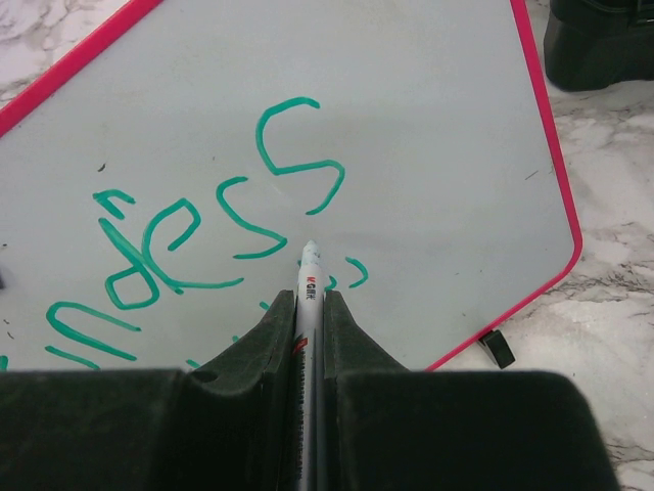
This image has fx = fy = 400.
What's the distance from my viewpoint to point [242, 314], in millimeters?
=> It's roughly 214 millimeters from the lens.
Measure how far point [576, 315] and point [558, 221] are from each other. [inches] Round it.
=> I'd say 4 inches.
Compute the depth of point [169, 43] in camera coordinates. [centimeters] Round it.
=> It's roughly 14 centimeters from the lens.
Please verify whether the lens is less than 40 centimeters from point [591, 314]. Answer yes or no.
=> yes
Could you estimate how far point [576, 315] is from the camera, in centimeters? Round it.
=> Roughly 30 centimeters from the viewpoint.
